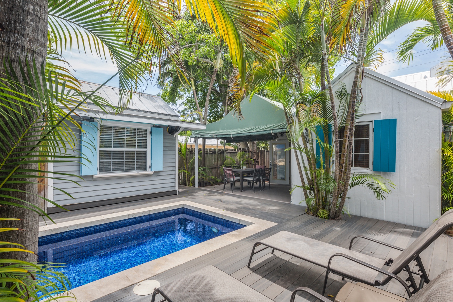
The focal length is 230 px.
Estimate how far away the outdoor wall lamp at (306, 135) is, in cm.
560.4
